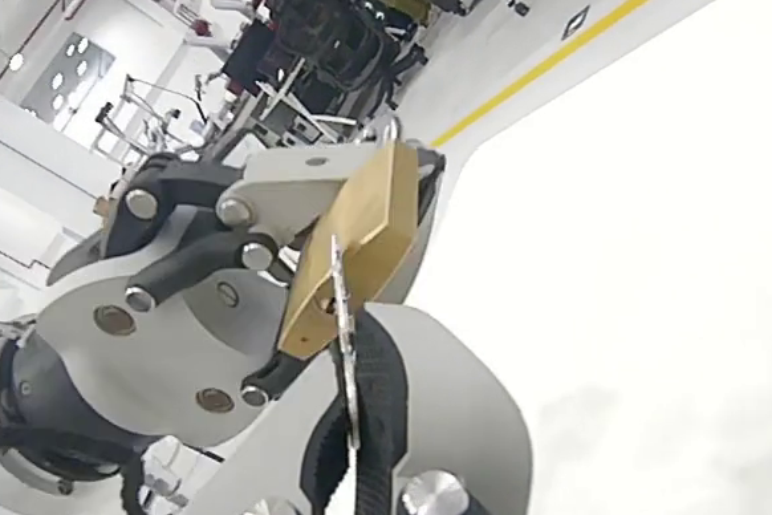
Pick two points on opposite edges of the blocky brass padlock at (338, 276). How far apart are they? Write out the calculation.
Real size ~ 5.4 cm
Edge pixels: (291, 354), (415, 150)
Apparent size = sqrt((415 - 291)**2 + (354 - 150)**2) = 239 px
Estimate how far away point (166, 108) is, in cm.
590.3
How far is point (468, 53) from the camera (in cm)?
333.0
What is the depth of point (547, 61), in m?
2.381
